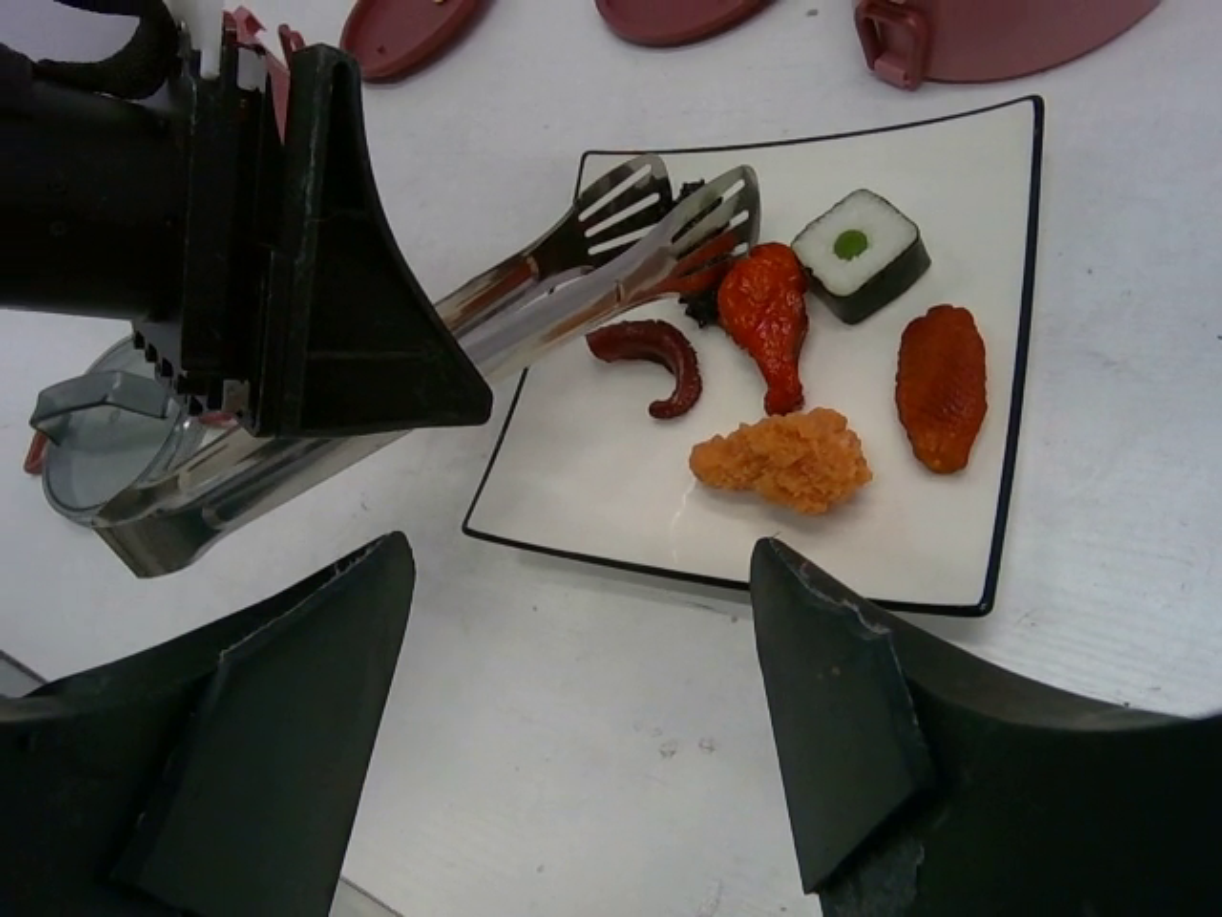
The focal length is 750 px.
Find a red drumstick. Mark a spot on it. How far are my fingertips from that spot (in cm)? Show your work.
Where the fingertips would meet: at (580, 553), depth: about 14.9 cm
Red drumstick: at (768, 316), depth: about 30.4 cm
Ahead = object depth - fingertip depth = 30.4 - 14.9 = 15.5 cm
Right of the fingertips: about 7.0 cm
Down from the fingertips: about -7.9 cm
Straight-line distance = sqrt(ahead^2 + right^2 + down^2) = sqrt(15.5^2 + 7.0^2 + (-7.9)^2) = 18.8 cm
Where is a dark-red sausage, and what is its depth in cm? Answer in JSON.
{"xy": [652, 352], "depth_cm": 33.8}
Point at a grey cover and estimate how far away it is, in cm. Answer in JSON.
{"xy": [86, 469], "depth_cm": 49.4}
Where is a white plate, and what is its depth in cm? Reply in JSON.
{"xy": [611, 488], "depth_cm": 32.9}
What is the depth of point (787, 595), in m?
0.122
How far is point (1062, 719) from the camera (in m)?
0.062
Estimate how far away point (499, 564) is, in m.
0.350
